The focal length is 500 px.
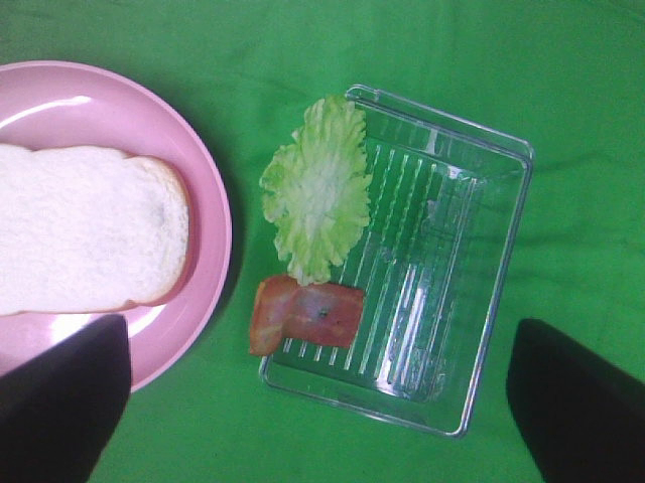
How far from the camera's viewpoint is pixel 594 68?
0.40 meters

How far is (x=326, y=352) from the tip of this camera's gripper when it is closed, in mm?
233

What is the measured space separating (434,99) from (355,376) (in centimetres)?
20.9

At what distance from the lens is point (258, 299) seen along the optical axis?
0.864 feet

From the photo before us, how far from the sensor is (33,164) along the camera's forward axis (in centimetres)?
30.0

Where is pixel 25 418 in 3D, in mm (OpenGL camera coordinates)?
(-46, -30, -79)

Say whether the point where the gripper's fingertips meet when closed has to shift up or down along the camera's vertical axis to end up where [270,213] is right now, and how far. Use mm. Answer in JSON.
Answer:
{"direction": "up", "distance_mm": 36}

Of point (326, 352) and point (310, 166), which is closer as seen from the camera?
point (310, 166)

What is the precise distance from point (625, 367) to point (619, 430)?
35.8 cm

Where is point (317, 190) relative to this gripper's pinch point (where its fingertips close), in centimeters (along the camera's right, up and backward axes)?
(-0.3, 5.1, -17.7)

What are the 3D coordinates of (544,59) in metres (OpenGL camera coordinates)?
(0.171, 0.126, -0.393)

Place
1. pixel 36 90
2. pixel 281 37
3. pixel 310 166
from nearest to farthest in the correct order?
1. pixel 310 166
2. pixel 36 90
3. pixel 281 37

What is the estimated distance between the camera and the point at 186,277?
1.063ft

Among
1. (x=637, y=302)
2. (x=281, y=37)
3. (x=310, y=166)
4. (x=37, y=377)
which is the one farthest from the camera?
(x=637, y=302)

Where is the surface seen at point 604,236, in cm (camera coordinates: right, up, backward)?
(21.5, -1.0, -38.8)

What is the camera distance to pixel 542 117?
1.274 ft

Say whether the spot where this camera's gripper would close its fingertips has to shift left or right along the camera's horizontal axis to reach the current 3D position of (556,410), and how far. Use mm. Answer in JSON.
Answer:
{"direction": "right", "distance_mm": 46}

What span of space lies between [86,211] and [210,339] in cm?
11.2

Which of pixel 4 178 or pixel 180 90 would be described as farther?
pixel 180 90

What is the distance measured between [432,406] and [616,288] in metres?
0.17

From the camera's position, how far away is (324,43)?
364 millimetres

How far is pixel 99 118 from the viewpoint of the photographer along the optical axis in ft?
1.07

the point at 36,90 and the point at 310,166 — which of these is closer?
the point at 310,166

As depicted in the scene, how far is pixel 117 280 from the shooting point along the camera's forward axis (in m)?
0.30

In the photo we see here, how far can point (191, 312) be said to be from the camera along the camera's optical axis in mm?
318

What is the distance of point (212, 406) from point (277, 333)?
0.298ft

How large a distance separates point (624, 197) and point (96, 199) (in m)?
0.38
